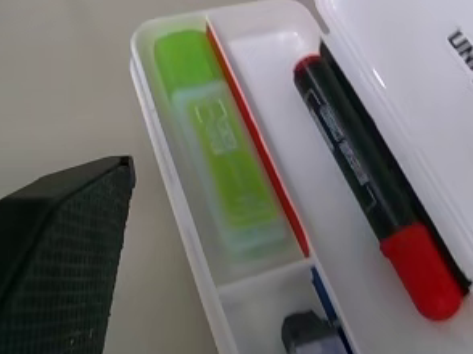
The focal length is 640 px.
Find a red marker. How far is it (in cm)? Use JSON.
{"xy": [377, 193], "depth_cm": 23.5}
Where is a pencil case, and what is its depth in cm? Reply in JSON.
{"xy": [440, 269], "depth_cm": 21.6}
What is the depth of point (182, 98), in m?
0.260
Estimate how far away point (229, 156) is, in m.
0.242
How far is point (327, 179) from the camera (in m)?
0.257
